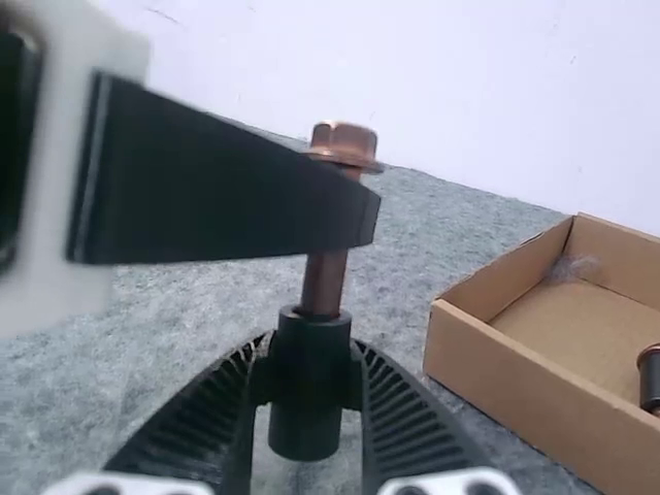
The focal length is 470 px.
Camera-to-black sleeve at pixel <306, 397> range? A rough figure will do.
The black sleeve at pixel <306, 397> appears at a camera distance of 119 millimeters.
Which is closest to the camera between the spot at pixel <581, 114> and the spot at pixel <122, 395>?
For the spot at pixel <581, 114> versus the spot at pixel <122, 395>, closer to the camera is the spot at pixel <122, 395>.
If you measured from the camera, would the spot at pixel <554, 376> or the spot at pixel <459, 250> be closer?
The nearer to the camera, of the spot at pixel <554, 376> and the spot at pixel <459, 250>, is the spot at pixel <554, 376>.
